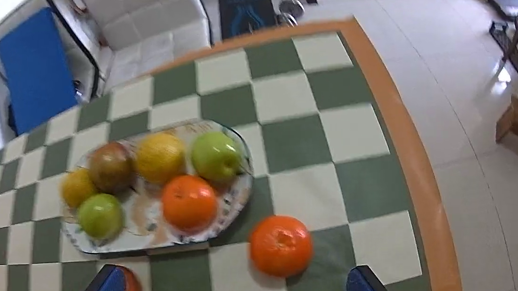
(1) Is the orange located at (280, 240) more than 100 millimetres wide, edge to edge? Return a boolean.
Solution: False
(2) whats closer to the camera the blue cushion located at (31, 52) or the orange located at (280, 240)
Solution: The orange.
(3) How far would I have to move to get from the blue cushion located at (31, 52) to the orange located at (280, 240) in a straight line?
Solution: About 1088 millimetres.
